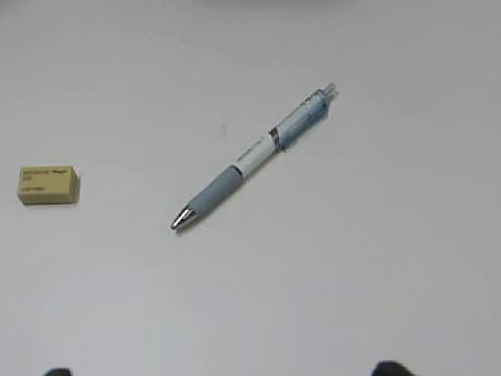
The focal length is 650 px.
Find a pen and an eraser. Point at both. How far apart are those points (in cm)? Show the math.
Pen: at (312, 110), depth ≈ 41.0 cm
Eraser: at (44, 185), depth ≈ 39.1 cm
Difference in the image plane ≈ 17.0 cm
Depth difference = 41.0 - 39.1 = 1.9 cm
Straight-line distance = √(difference in the image plane² + depth difference²) = √(17.0² + 1.9²) = 17.1 cm
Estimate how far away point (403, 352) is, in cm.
33.9
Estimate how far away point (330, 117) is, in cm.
41.5
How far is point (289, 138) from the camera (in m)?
0.405
